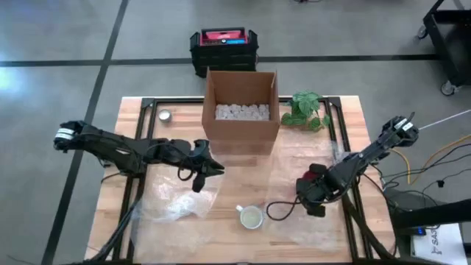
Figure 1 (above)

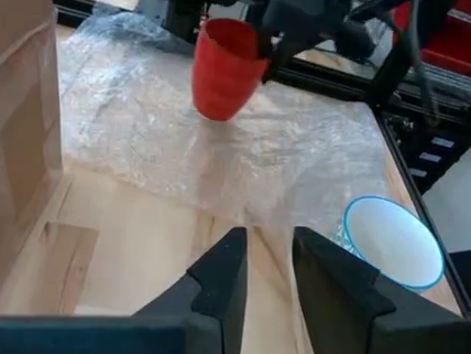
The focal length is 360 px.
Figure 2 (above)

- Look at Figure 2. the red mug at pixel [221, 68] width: 7.9 cm
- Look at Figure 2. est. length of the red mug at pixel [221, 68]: 11.6 cm
